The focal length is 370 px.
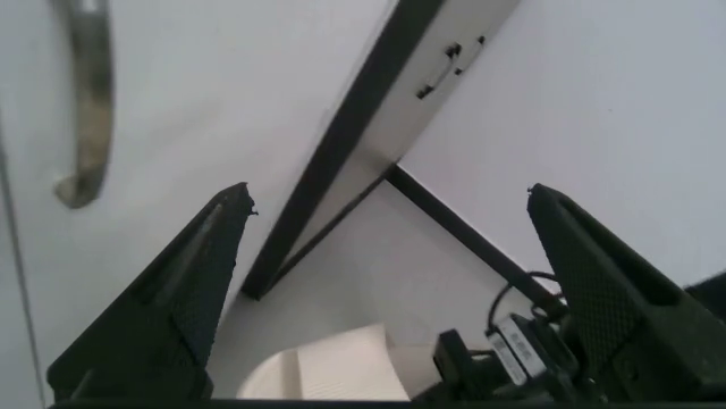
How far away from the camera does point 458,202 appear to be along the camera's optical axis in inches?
47.69

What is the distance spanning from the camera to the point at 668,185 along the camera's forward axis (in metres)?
0.950

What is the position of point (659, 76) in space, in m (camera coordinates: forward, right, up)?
(0.856, 0.699, 0.308)

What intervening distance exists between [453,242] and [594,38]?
2.316 feet

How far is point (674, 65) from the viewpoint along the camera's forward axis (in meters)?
0.836

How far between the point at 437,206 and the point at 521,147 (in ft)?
1.065

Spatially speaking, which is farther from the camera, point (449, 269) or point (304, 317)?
point (449, 269)

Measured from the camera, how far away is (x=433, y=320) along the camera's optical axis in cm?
102.5

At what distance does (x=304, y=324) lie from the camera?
82.5 centimetres

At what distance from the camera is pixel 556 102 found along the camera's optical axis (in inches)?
38.01

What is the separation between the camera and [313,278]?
2.956 ft

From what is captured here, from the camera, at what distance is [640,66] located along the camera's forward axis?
33.90 inches

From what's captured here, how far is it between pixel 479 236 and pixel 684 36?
716mm

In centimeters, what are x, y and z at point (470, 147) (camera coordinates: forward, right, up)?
(111.3, 32.6, 18.4)

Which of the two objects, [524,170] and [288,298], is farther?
[524,170]

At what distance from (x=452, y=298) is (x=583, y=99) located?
650mm

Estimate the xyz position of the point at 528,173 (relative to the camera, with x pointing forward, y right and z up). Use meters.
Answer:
(1.080, 0.487, 0.102)

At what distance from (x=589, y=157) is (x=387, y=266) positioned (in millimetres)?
626

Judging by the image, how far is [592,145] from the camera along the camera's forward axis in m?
0.979

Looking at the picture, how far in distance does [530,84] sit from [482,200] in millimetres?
371
